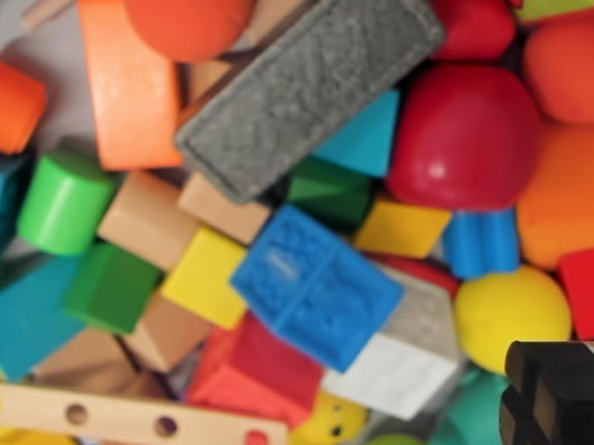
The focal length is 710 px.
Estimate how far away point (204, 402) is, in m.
0.377
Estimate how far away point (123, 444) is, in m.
0.413
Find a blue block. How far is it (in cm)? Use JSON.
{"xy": [310, 288], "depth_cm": 32.3}
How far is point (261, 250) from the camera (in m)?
0.358
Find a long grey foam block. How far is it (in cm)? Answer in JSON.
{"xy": [365, 28], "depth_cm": 30.3}
